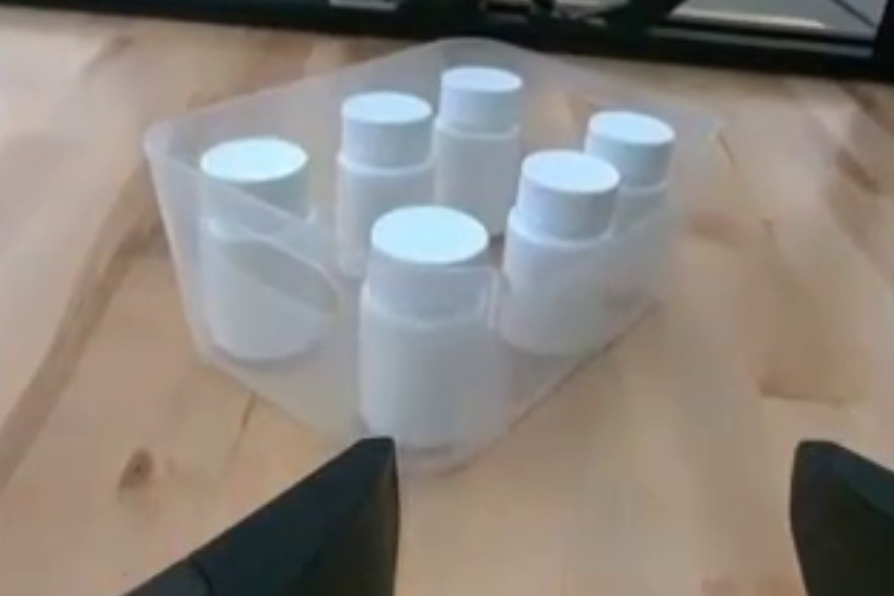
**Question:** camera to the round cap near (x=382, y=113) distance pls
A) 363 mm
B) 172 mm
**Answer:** A) 363 mm

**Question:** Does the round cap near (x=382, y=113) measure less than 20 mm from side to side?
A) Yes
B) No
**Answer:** B) No

